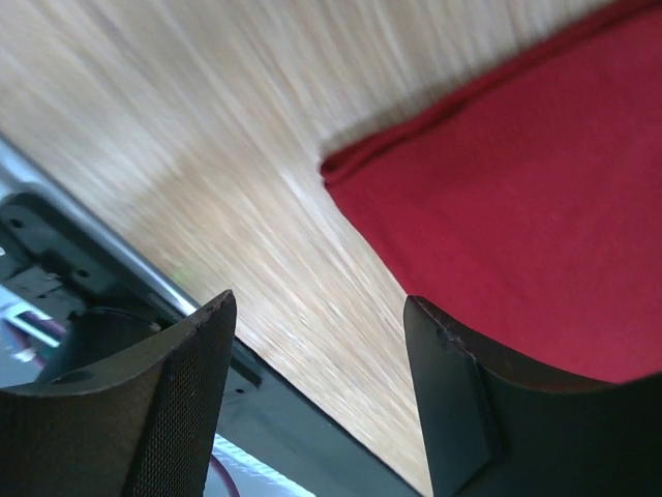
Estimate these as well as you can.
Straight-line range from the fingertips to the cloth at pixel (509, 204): 10 cm.
